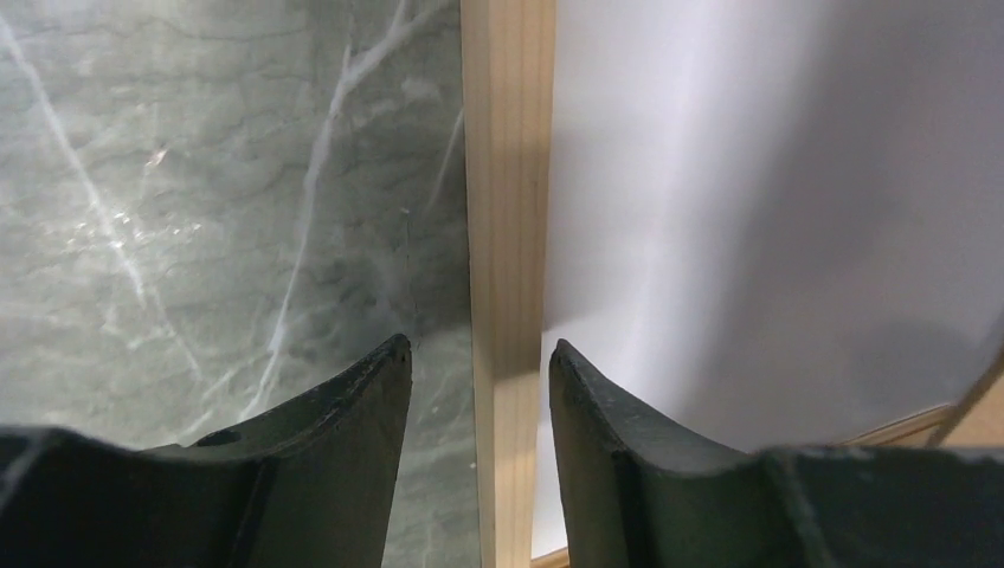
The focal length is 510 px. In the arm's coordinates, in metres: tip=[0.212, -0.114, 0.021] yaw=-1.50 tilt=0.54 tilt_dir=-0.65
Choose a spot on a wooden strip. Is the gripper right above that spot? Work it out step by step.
Wooden strip: pixel (507, 26)
Spot straight below the gripper: (479, 347)
Gap right in the picture ~ 0.003 m
Gap up in the picture ~ 0.084 m
Picture right, in the arm's axes = (cos(yaw), sin(yaw)) = (cos(-1.50), sin(-1.50)) = (0.071, -0.997)
Picture up, in the arm's axes = (-sin(yaw), cos(yaw)) = (0.997, 0.071)
Move = gap right * picture right + gap up * picture up = 0.003 * (0.071, -0.997) + 0.084 * (0.997, 0.071) = (0.084, 0.003) m
New position = tip + move = (0.212, -0.114) + (0.084, 0.003) = (0.296, -0.111) m
Distance to move = sqrt(0.084**2 + 0.003**2) = 0.084 m
Lined up (within 0.02 m)? 0.084 >= 0.02, so no
